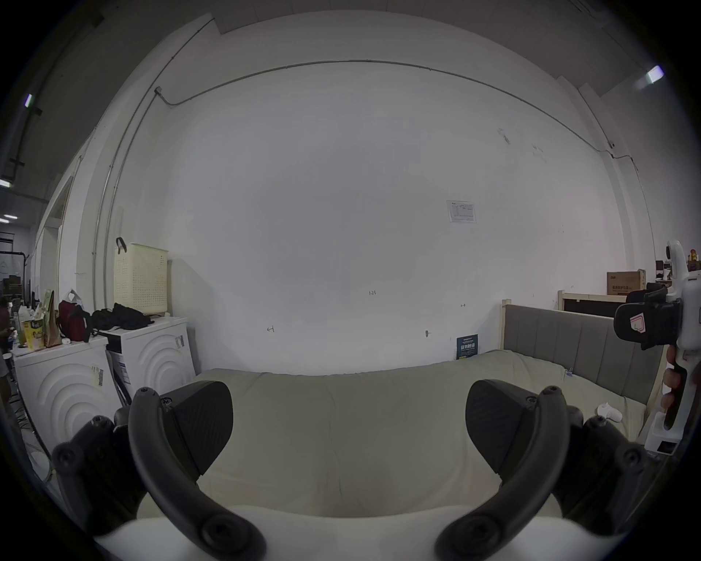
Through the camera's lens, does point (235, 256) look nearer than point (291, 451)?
No

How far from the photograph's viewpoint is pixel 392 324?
1.234 meters

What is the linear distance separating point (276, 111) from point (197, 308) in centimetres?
164.4

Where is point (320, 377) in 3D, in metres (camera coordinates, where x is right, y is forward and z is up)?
(-0.172, 1.086, -0.547)

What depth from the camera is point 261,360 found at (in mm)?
1215

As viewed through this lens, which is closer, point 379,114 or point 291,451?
point 291,451

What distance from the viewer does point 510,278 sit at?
1.248 meters

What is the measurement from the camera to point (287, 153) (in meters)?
1.237

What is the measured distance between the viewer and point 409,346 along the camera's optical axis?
1234 millimetres

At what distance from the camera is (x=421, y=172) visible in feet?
4.081

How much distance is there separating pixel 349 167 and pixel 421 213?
0.557 metres

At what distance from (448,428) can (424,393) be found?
26.9cm

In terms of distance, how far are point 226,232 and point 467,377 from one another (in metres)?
1.702

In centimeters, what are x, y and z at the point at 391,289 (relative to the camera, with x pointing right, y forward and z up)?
(24.7, 123.7, -5.2)

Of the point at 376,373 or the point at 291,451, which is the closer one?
the point at 291,451

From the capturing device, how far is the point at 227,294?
4.003ft

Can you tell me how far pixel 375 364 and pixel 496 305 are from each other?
956 millimetres

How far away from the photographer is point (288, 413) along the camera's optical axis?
0.719 meters

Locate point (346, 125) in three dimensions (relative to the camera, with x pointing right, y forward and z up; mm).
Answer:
(-30, 1240, 1144)

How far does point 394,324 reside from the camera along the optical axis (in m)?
1.235

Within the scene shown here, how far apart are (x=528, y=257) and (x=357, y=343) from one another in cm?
149.0
